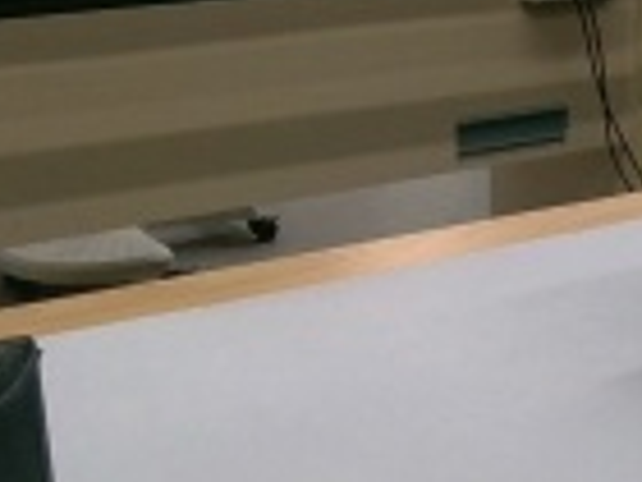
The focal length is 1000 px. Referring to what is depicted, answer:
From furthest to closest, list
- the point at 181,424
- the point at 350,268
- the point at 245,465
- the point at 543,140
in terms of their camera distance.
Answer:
1. the point at 543,140
2. the point at 350,268
3. the point at 181,424
4. the point at 245,465

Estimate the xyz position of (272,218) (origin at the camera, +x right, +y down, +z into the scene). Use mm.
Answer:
(-107, -50, 2357)

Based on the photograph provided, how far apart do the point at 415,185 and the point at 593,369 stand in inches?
81.65

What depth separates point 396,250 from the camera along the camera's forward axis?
0.579 metres

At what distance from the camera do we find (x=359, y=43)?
1556 mm

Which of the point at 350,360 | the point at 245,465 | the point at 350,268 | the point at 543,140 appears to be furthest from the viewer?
the point at 543,140

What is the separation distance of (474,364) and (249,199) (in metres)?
1.218

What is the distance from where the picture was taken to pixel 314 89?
5.128ft

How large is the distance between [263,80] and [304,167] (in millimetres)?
157

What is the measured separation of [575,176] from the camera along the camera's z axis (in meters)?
1.887

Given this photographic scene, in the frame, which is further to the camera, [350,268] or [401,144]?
[401,144]

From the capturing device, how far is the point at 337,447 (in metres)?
0.347

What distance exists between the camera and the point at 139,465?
0.345 meters

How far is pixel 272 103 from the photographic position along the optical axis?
155.2 centimetres

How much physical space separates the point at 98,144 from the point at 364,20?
1.434ft

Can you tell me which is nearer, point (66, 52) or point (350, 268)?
point (350, 268)

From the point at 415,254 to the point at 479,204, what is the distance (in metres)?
1.858

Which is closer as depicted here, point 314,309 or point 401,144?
point 314,309

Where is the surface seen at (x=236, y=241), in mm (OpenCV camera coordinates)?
(-188, 3, 2300)

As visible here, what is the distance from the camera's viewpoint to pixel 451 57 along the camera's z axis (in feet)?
5.277

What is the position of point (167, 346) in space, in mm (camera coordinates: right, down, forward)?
(-65, 46, 436)

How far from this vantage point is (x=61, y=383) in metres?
0.410

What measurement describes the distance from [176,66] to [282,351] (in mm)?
1120
